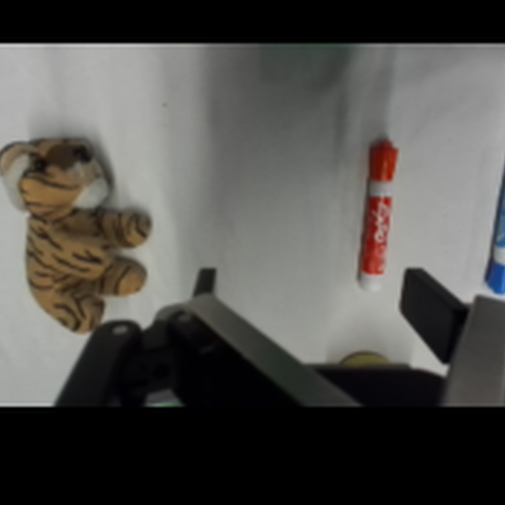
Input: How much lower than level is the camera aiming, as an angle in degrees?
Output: 67
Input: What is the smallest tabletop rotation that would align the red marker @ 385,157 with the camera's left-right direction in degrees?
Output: 89
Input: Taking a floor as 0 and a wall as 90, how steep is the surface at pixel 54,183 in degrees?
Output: 14
